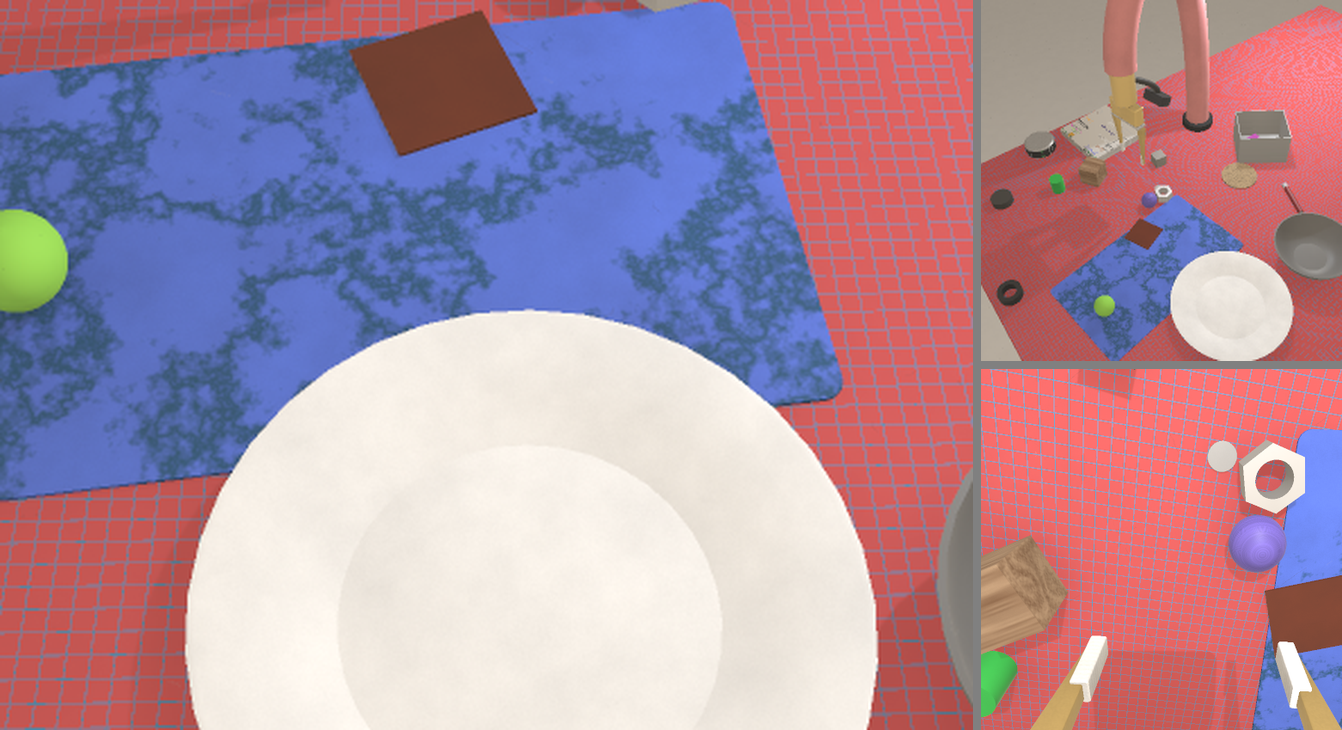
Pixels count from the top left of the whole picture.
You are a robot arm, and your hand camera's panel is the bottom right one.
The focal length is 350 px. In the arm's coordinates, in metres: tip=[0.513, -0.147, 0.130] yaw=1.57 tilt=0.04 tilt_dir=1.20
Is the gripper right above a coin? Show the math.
Coin: pixel (1222, 456)
Spot straight below the gripper: (1189, 531)
Gap right in the image: about 0.021 m
Gap up in the image: about 0.054 m
Image right, in the arm's axes = (cos(yaw), sin(yaw)) = (cos(1.57), sin(1.57)) = (0.001, 1.000)
Image up, in the arm's axes = (-sin(yaw), cos(yaw)) = (-1.000, 0.001)
Move = gap right * image right + gap up * image up = 0.021 * (0.001, 1.000) + 0.054 * (-1.000, 0.001) = (-0.054, 0.021) m
Goal = tip + move = (0.513, -0.147) + (-0.054, 0.021) = (0.459, -0.126) m
Length of the move = sqrt((-0.054)^2 + 0.021^2) = 0.058 m
Lined up (within 0.02 m)? 0.058 >= 0.02, so no
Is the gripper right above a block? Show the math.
Block: pixel (1001, 596)
Spot straight below the gripper: (1189, 531)
Gap right in the image: about -0.118 m
Gap up in the image: about -0.027 m
Image right, in the arm's axes = (cos(yaw), sin(yaw)) = (cos(1.57), sin(1.57)) = (0.001, 1.000)
Image up, in the arm's axes = (-sin(yaw), cos(yaw)) = (-1.000, 0.001)
Move = gap right * image right + gap up * image up = -0.118 * (0.001, 1.000) + (-0.027) * (-1.000, 0.001) = (0.027, -0.118) m
Goal = tip + move = (0.513, -0.147) + (0.027, -0.118) = (0.540, -0.265) m
Length of the move = sqrt(0.027^2 + (-0.118)^2) = 0.121 m
Lined up (within 0.02 m)? 0.121 >= 0.02, so no
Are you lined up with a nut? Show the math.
Nut: pixel (1284, 489)
Spot straight below the gripper: (1189, 531)
Gap right in the image: about 0.062 m
Gap up in the image: about 0.035 m
Image right, in the arm's axes = (cos(yaw), sin(yaw)) = (cos(1.57), sin(1.57)) = (0.001, 1.000)
Image up, in the arm's axes = (-sin(yaw), cos(yaw)) = (-1.000, 0.001)
Move = gap right * image right + gap up * image up = 0.062 * (0.001, 1.000) + 0.035 * (-1.000, 0.001) = (-0.035, 0.062) m
Goal = tip + move = (0.513, -0.147) + (-0.035, 0.062) = (0.478, -0.085) m
Length of the move = sqrt((-0.035)^2 + 0.062^2) = 0.071 m
Lined up (within 0.02 m)? 0.071 >= 0.02, so no
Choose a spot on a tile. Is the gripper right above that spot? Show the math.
Tile: pixel (1312, 614)
Spot straight below the gripper: (1189, 531)
Gap right in the image: about 0.103 m
Gap up in the image: about -0.069 m
Image right, in the arm's axes = (cos(yaw), sin(yaw)) = (cos(1.57), sin(1.57)) = (0.001, 1.000)
Image up, in the arm's axes = (-sin(yaw), cos(yaw)) = (-1.000, 0.001)
Move = gap right * image right + gap up * image up = 0.103 * (0.001, 1.000) + (-0.069) * (-1.000, 0.001) = (0.069, 0.103) m
Goal = tip + move = (0.513, -0.147) + (0.069, 0.103) = (0.582, -0.044) m
Length of the move = sqrt(0.069^2 + 0.103^2) = 0.124 m
Lined up (within 0.02 m)? 0.124 >= 0.02, so no
